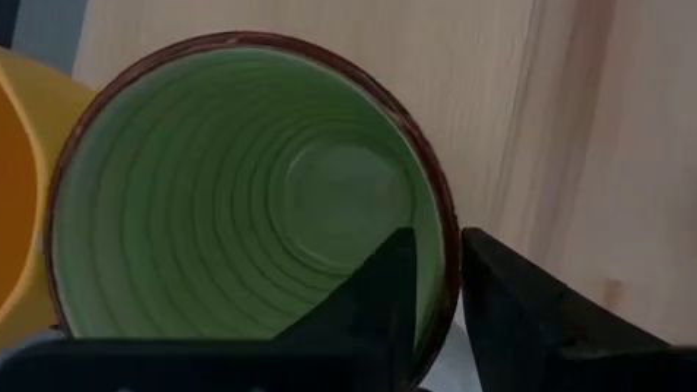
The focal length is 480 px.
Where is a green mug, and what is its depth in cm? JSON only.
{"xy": [247, 167], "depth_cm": 14.9}
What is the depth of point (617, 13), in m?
0.338
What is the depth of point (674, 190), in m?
0.332
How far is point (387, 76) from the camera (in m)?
0.199
